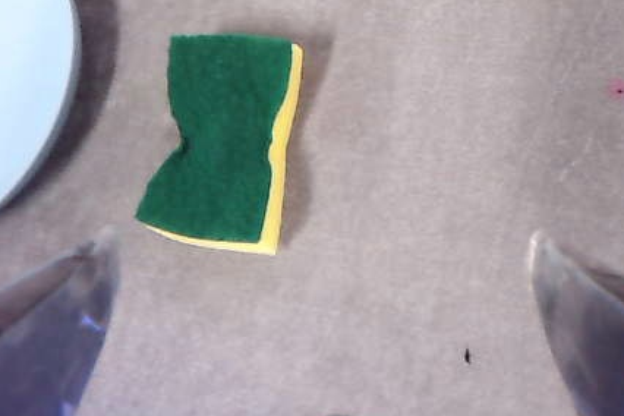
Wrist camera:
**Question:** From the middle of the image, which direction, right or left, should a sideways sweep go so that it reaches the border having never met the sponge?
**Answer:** right

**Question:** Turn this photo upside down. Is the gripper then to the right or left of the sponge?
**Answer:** left

